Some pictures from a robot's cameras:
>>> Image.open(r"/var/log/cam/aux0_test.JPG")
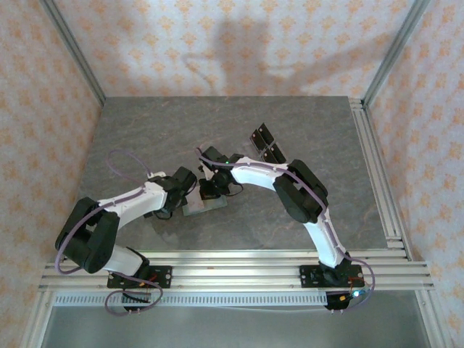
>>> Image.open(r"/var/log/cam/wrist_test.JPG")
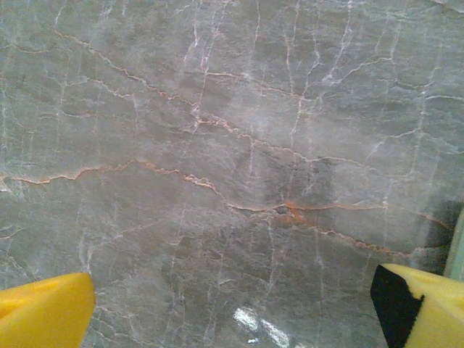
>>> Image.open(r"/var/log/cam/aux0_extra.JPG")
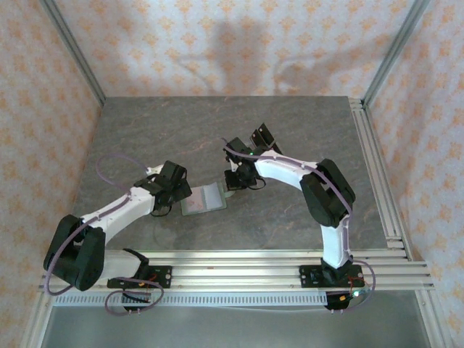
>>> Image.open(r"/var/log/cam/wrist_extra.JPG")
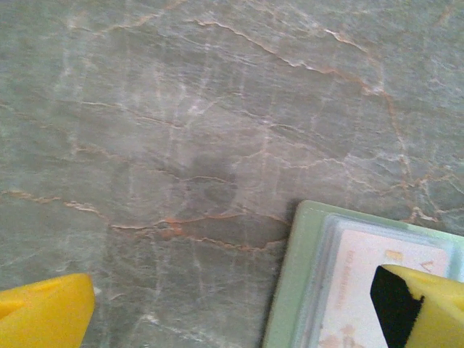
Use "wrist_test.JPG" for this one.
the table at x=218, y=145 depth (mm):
126
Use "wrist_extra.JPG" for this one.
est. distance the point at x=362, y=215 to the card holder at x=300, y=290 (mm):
49
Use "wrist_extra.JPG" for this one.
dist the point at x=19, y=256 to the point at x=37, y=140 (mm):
54
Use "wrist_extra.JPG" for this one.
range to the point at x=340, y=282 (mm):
141
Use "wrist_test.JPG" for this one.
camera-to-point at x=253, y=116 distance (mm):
123
